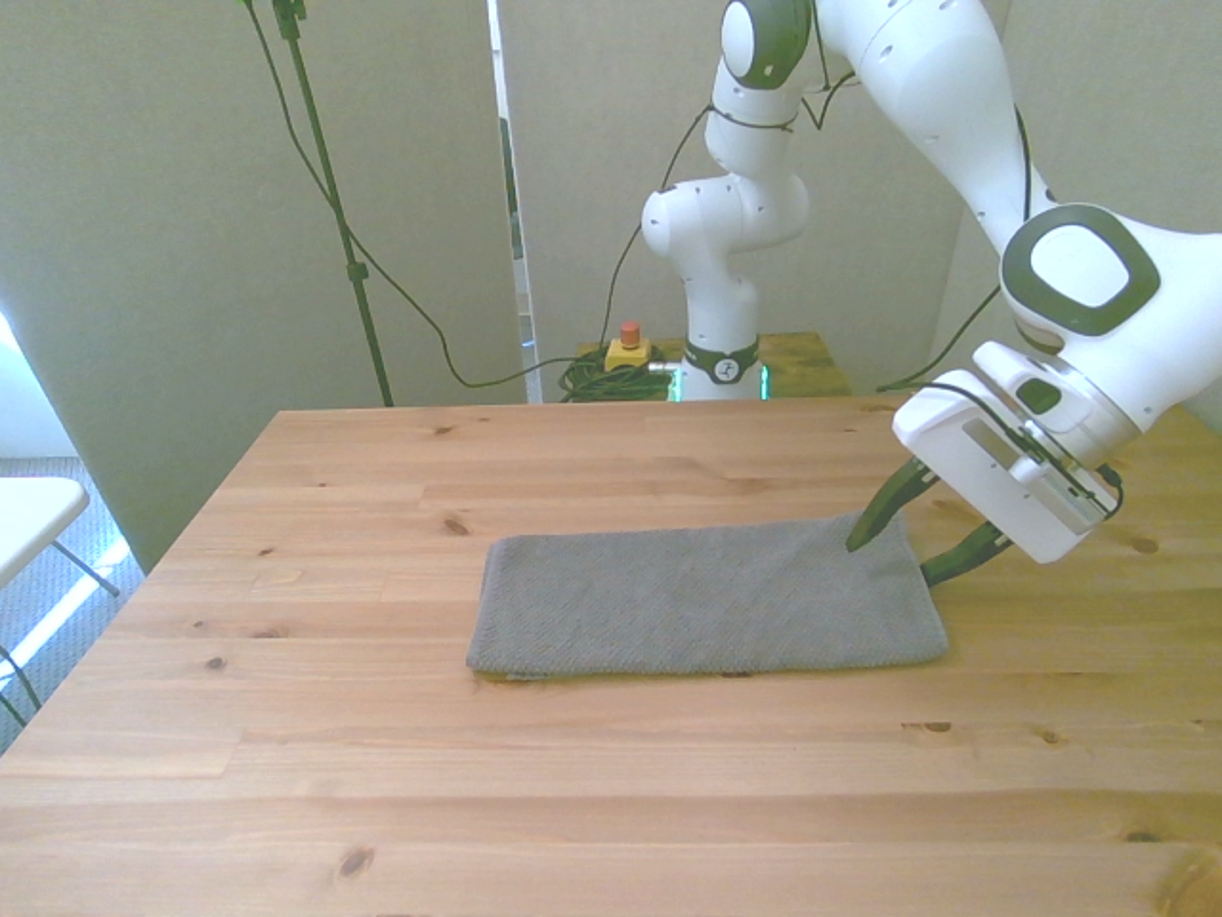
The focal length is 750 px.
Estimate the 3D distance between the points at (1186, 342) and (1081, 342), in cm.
6.3
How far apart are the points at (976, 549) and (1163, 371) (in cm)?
19.5
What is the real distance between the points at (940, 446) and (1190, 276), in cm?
19.9
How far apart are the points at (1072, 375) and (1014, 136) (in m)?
0.26
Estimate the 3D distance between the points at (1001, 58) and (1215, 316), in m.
0.28
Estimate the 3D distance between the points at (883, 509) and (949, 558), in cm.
9.3
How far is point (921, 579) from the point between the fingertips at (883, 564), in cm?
4.1
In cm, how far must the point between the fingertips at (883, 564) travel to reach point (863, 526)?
5.4
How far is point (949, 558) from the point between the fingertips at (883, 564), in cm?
5.8
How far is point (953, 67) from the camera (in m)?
0.62
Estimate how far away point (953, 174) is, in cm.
70.3
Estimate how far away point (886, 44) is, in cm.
64.5
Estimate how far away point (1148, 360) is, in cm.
53.2
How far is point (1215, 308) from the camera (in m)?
0.51
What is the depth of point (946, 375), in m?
0.59
